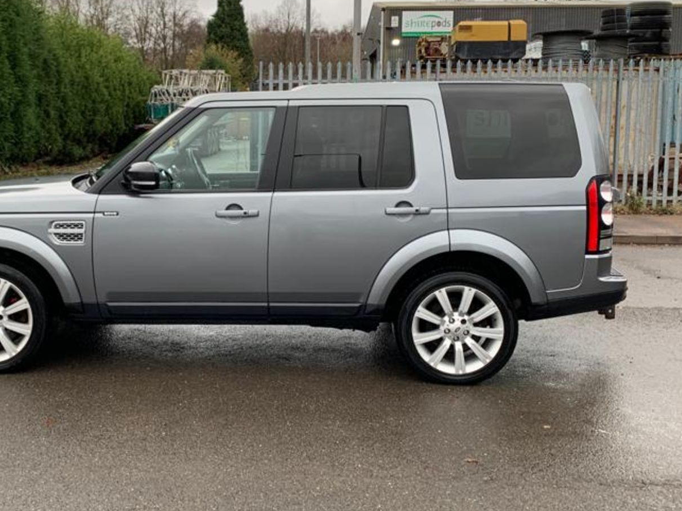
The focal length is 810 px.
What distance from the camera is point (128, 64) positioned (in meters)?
29.6

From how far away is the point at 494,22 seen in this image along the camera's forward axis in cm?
2249

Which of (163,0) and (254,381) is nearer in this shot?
(254,381)

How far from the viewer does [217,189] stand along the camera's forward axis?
16.7ft

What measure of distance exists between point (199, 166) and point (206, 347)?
1549 mm

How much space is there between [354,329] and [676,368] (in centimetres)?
222

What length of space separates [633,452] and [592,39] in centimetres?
1635

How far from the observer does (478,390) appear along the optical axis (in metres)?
5.23

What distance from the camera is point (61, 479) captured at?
12.2ft

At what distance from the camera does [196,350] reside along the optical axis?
595cm

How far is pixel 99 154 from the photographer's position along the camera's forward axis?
27.9 metres

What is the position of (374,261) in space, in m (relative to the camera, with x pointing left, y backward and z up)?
(-0.20, -5.08, -0.04)

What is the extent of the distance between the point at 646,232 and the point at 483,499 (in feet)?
31.2

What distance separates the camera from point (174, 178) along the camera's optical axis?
16.8 ft

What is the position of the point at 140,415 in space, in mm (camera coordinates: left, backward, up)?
(1138, -4573, -908)

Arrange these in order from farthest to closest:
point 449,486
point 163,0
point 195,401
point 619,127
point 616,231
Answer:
point 163,0 → point 619,127 → point 616,231 → point 195,401 → point 449,486

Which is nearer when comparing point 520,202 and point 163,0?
point 520,202

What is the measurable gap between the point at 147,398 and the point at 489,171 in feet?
8.31

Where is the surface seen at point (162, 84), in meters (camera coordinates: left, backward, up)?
(7.69, -34.28, 7.37)

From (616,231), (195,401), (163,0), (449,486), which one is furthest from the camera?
(163,0)

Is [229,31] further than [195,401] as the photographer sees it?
Yes

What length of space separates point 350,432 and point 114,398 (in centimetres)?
147

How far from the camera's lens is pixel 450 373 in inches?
206
